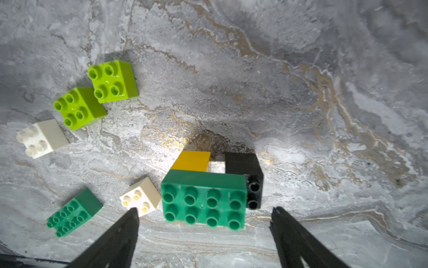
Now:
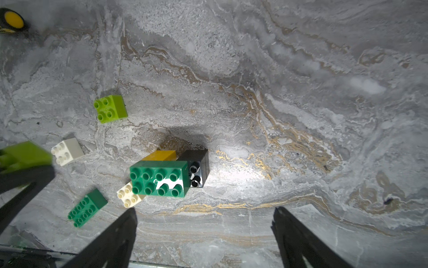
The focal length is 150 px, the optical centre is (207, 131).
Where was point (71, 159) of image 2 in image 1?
[50, 150]
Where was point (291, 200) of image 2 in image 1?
[345, 215]
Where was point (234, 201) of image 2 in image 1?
hidden
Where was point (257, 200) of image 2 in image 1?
[303, 213]
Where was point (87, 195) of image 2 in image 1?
[74, 197]
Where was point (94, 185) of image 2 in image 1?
[84, 184]
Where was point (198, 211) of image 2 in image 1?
hidden
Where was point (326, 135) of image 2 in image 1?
[411, 144]
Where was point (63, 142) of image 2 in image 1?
[35, 125]
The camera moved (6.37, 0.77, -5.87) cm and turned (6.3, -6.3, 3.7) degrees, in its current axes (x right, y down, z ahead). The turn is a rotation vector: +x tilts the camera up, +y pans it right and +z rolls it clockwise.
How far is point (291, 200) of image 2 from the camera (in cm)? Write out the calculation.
In image 1: (345, 215)
Lens distortion: small, but non-square pixels can throw off triangulation
Depth ≈ 19.4 cm
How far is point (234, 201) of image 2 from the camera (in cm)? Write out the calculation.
In image 1: hidden, so can't triangulate
Depth ≈ 21.1 cm
